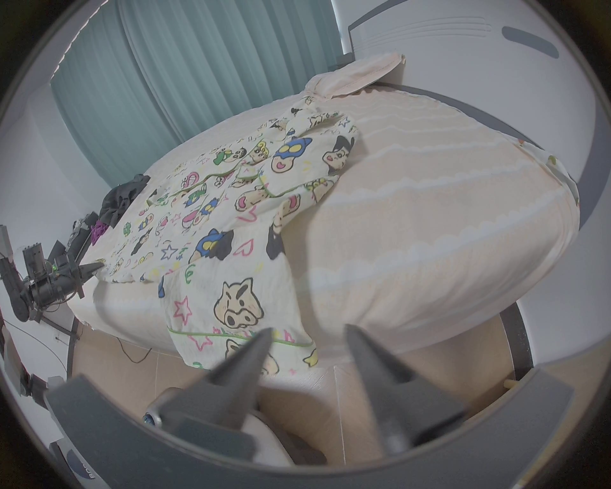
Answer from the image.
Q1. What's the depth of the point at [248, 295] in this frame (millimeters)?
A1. 121 mm.

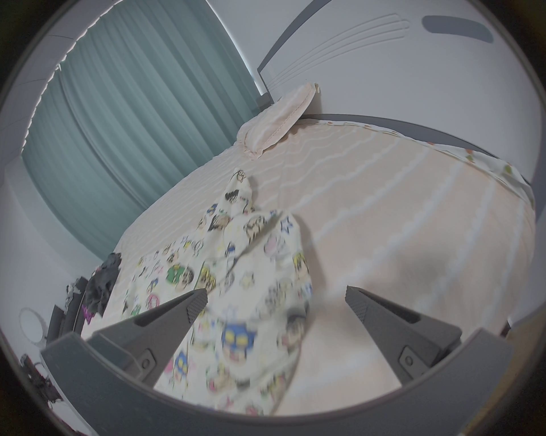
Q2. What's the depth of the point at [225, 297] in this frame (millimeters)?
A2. 189 mm.

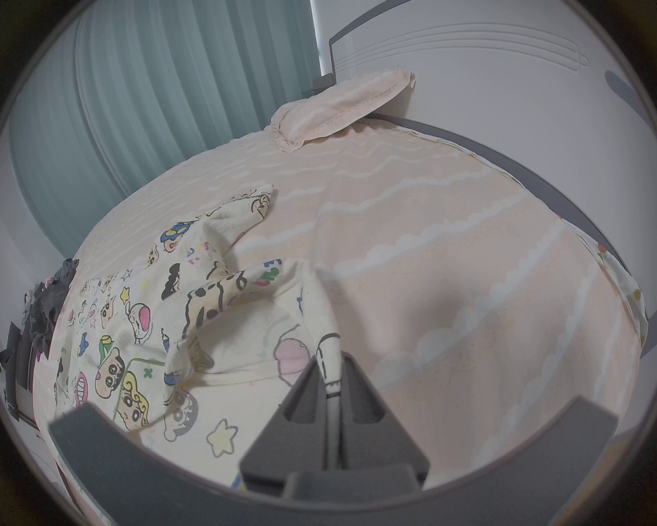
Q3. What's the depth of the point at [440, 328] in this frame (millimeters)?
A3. 98 mm.

